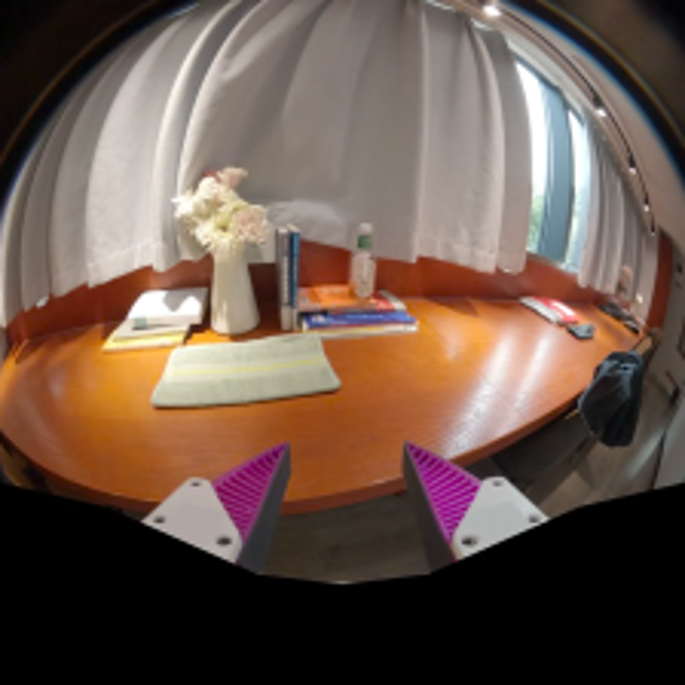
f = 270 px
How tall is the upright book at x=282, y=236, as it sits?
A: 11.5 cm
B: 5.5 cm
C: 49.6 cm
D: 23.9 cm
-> D
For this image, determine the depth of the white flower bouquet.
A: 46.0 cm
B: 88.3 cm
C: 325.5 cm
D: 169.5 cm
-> A
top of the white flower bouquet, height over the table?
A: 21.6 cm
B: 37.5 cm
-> B
